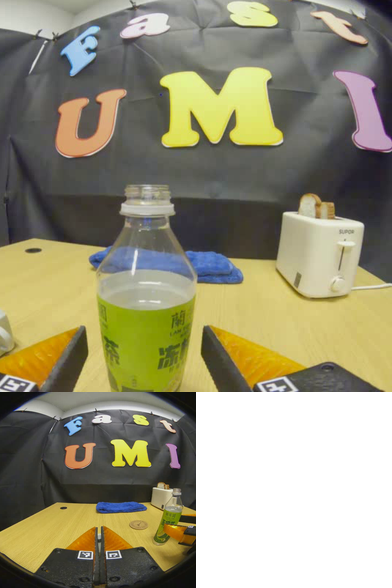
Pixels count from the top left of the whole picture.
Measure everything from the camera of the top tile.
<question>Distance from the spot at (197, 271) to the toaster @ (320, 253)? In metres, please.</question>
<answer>0.26 metres.</answer>
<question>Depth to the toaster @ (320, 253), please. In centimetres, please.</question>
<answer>38 centimetres.</answer>
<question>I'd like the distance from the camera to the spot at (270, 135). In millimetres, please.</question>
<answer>641 millimetres.</answer>
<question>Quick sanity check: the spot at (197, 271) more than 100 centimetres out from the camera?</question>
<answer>No.</answer>
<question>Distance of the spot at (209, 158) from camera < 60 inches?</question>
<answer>Yes.</answer>
